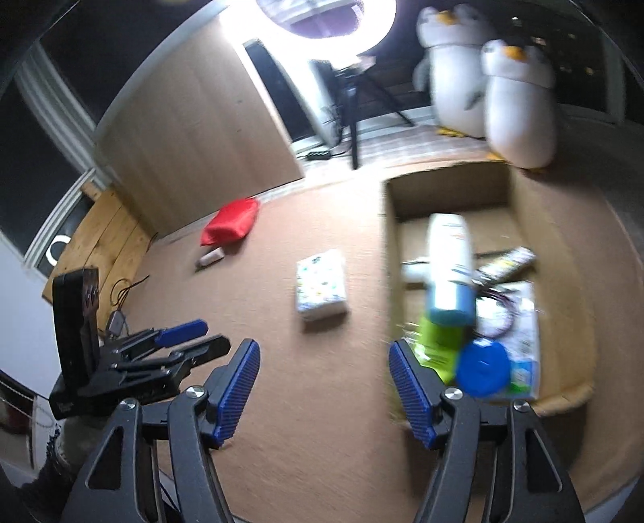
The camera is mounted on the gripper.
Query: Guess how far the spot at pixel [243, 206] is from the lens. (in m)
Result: 0.448 m
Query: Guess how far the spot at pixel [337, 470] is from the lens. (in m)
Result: 0.182 m
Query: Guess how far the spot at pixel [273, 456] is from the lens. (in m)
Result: 0.210 m
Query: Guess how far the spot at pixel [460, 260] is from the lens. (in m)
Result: 0.202 m
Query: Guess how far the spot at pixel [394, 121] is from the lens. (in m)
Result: 0.460 m
